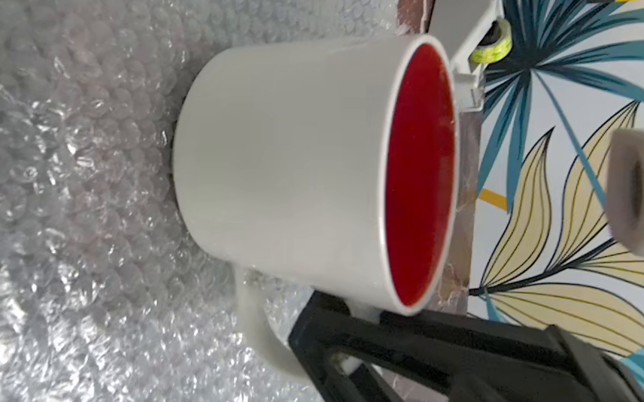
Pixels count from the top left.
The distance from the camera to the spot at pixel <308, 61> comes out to 0.166 m.
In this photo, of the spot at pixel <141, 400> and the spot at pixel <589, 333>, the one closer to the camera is the spot at pixel <141, 400>.
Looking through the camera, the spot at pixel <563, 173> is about 0.762 m away.
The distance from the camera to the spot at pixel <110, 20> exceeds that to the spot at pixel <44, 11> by 0.023 m.
